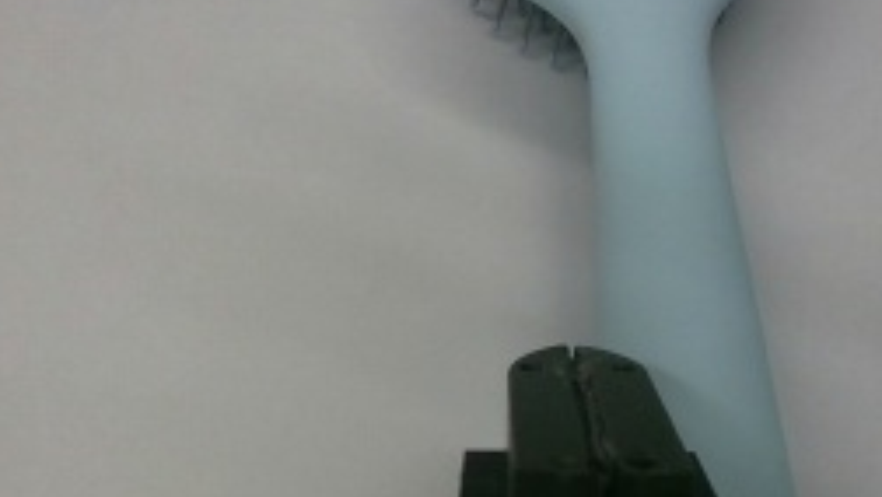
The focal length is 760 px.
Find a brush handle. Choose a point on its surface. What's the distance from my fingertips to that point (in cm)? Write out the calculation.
Where the fingertips would meet: pixel (566, 407), depth ≈ 11.2 cm
Brush handle: pixel (680, 313), depth ≈ 9.7 cm
Forward = object depth - fingertip depth = 9.7 - 11.2 = -1.5 cm
Right of the fingertips ≈ 1.3 cm
Down from the fingertips ≈ -1.3 cm
Distance = √(forward² + right² + down²) = √((-1.5)² + 1.3² + (-1.3)²) = 2.4 cm
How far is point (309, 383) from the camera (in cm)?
13.8
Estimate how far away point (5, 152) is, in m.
0.16
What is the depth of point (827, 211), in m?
0.14
